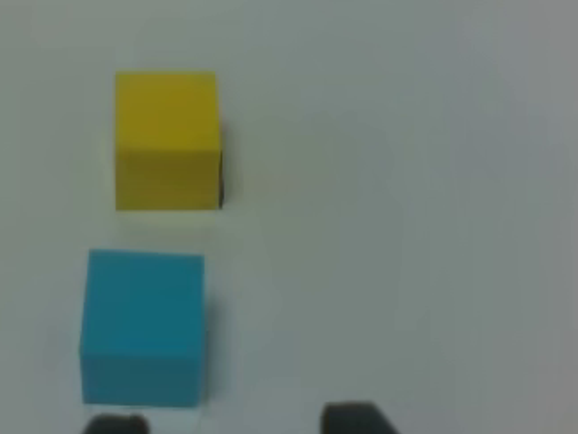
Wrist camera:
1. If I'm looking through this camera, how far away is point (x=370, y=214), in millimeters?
444 mm
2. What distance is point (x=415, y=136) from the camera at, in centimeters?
47.1 cm
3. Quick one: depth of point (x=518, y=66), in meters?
0.502 m
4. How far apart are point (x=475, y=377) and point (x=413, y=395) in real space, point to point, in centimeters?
2.5 cm
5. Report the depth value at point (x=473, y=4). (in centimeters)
52.4 cm
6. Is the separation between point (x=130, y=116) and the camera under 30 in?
Yep
